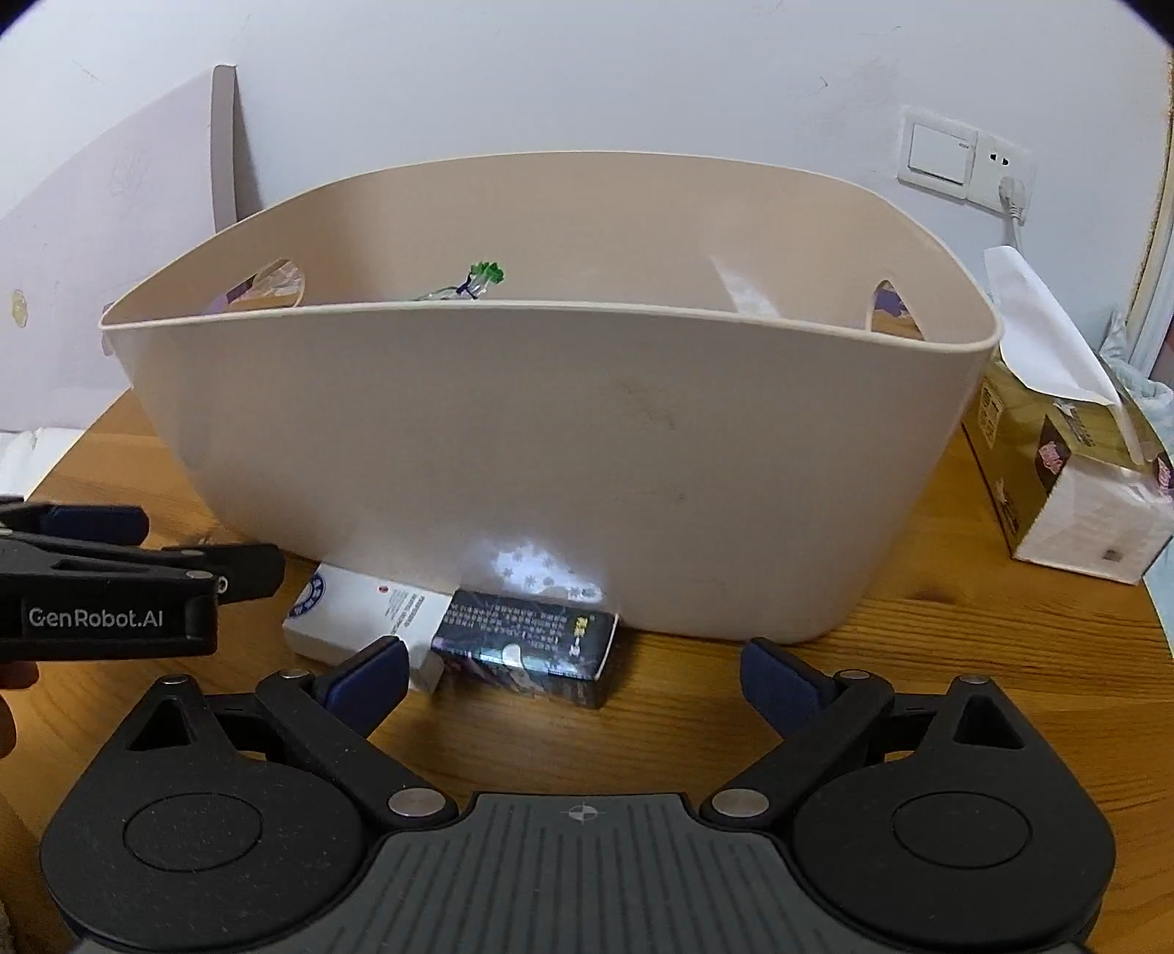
The width of the dark box near (532,647) is 3 cm.
